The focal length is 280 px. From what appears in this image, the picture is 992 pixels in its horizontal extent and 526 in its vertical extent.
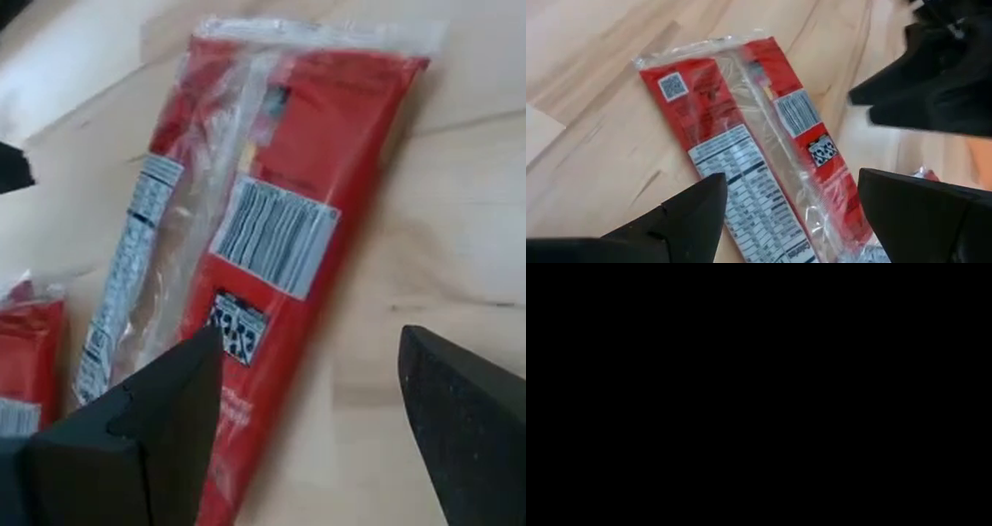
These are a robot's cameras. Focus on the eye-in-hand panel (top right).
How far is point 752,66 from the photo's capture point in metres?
0.199

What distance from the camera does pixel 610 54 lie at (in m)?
0.151

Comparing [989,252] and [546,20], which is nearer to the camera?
[989,252]

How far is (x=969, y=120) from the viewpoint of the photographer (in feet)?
0.552

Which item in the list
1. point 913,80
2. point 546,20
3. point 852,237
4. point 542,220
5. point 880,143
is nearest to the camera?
point 542,220

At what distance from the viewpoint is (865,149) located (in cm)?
24.7

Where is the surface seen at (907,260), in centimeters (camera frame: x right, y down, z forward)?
(4.1, 3.5, 7.3)

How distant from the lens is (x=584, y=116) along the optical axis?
0.444 ft

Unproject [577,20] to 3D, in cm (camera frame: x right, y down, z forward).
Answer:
(-9.6, -5.9, 14.7)

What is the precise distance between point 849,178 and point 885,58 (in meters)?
0.187

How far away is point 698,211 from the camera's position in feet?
0.239

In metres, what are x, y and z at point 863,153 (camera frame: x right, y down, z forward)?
(0.093, 0.019, 0.243)

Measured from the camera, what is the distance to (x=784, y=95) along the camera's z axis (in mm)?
202

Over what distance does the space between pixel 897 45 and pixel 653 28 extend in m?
0.306

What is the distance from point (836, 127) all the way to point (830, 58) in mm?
71

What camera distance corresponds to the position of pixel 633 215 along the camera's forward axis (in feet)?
0.438

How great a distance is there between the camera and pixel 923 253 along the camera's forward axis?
6.7 cm

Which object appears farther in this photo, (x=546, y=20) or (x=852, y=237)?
(x=852, y=237)

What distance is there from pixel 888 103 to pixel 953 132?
4.5 cm

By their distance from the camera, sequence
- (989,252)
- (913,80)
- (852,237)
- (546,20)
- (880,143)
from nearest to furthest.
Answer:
(989,252) → (546,20) → (852,237) → (913,80) → (880,143)

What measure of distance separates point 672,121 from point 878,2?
33.3 cm

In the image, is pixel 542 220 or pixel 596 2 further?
pixel 596 2

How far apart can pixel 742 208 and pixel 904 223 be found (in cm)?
9.7
